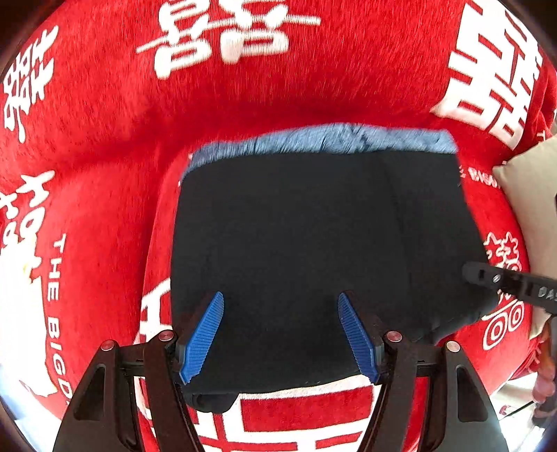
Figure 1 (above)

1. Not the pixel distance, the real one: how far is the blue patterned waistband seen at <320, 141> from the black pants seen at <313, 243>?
3.5 in.
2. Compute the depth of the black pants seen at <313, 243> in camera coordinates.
5.5 in.
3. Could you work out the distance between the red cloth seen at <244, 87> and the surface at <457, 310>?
11.3 in.
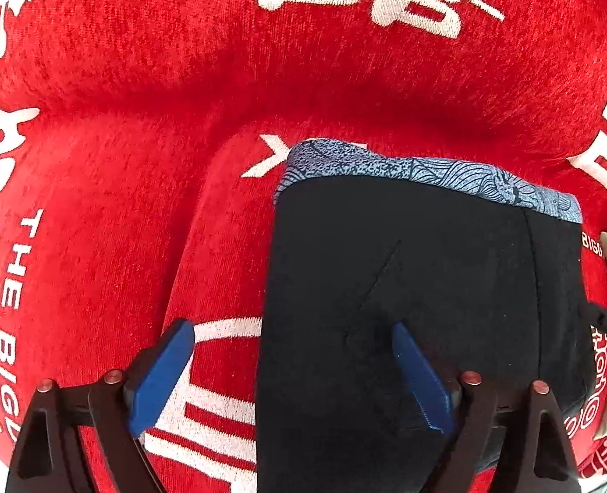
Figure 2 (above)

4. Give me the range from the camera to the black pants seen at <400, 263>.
4.8 in.
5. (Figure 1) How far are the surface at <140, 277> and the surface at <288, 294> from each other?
7.6 in.
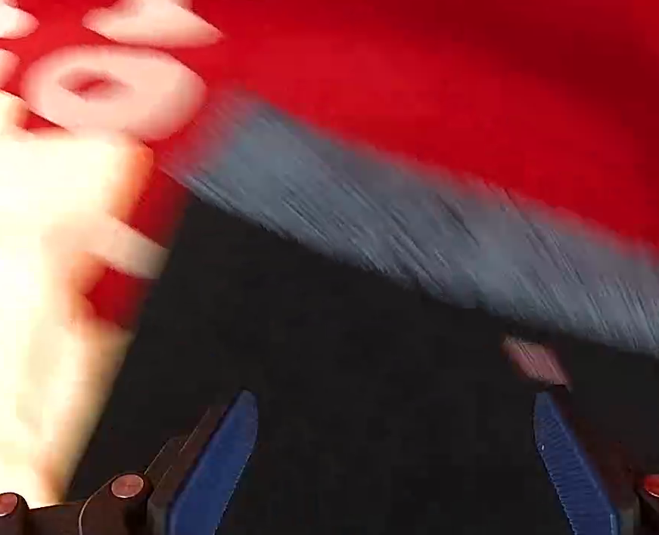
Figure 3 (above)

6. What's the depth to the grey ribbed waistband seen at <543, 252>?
7.2 in.
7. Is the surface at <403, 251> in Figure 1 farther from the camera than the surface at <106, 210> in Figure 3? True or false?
False.
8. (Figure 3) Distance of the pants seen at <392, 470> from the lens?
6.0 in.
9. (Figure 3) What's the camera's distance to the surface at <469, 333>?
6.6 in.
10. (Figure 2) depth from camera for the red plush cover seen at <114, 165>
7.8 in.
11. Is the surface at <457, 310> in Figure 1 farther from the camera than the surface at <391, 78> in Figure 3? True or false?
False.
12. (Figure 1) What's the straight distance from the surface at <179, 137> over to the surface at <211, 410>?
12.3 in.
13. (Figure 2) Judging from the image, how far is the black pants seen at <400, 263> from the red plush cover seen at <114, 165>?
9.7 in.
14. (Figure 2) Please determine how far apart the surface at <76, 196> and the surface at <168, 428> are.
8.5 in.
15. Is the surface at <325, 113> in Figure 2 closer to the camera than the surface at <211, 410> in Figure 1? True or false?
False.
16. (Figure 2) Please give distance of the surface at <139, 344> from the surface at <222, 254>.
3.9 in.
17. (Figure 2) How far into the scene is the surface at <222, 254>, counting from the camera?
7.8 in.
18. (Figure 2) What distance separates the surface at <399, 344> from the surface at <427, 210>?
2.8 in.
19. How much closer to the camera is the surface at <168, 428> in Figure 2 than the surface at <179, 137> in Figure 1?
3.6 in.
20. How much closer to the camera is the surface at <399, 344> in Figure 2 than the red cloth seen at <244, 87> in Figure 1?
3.4 in.
